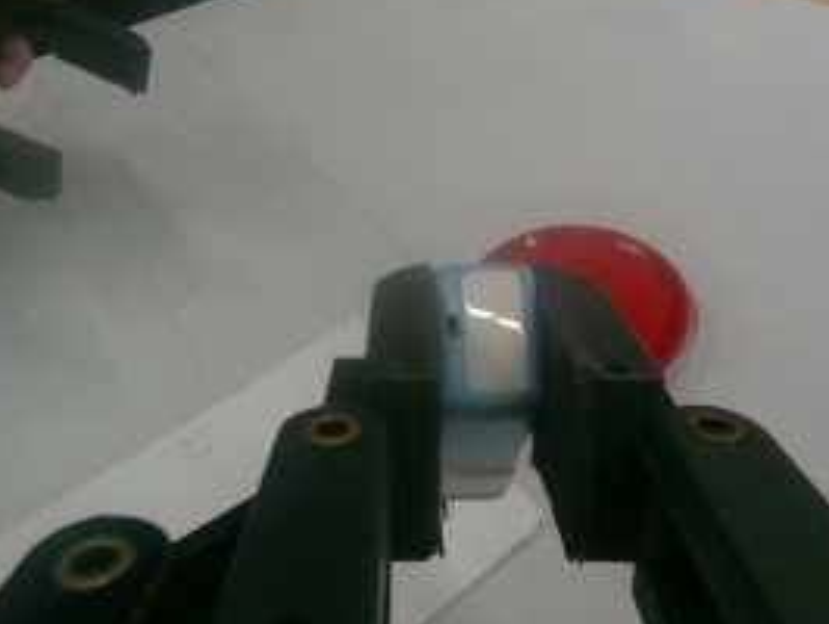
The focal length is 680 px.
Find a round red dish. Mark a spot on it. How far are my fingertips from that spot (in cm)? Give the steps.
Where the fingertips would meet: pixel (476, 322), depth ≈ 11.2 cm
Round red dish: pixel (596, 251), depth ≈ 24.9 cm
Forward = object depth − fingertip depth = 24.9 − 11.2 = 13.7 cm
Right of the fingertips ≈ 5.5 cm
Down from the fingertips ≈ -1.8 cm
Straight-line distance = √(forward² + right² + down²) = √(13.7² + 5.5² + (-1.8)²) = 14.9 cm
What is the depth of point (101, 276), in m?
0.29
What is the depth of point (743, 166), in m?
0.29
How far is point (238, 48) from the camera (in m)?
0.43
